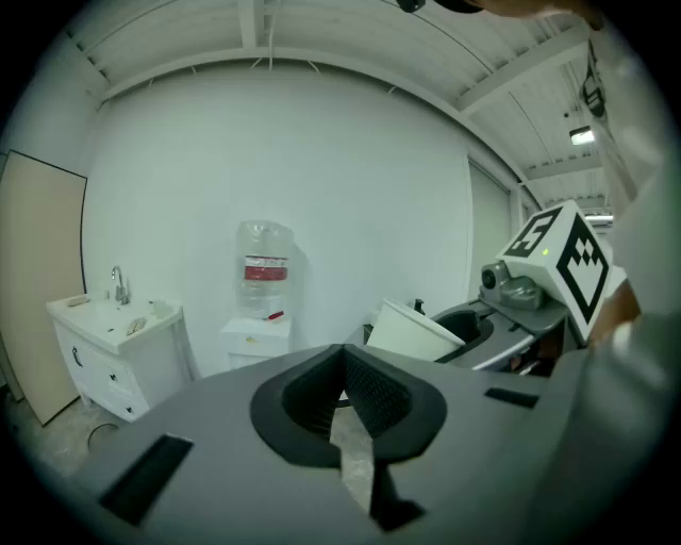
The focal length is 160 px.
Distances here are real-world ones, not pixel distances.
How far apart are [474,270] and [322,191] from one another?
1524mm

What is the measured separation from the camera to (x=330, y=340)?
942 millimetres

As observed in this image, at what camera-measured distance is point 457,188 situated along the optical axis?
1124 mm

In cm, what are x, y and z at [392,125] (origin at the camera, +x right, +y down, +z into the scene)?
(38.0, -110.1, 92.9)

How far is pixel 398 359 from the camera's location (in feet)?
0.283

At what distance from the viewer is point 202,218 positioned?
0.697m

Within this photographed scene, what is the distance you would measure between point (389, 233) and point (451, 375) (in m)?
0.998

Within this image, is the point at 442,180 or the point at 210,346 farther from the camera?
the point at 442,180

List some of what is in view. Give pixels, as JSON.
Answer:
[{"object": "cup", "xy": [415, 332]}]

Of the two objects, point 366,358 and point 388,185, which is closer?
point 366,358

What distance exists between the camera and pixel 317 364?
81mm

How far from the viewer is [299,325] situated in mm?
885

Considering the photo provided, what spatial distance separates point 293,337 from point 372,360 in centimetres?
91.7

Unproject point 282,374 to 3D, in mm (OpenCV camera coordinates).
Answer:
(-29, 51, 69)

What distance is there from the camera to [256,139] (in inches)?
28.47

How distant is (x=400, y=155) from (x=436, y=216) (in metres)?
0.519

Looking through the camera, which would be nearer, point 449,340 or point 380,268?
point 449,340

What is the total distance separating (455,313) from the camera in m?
0.133
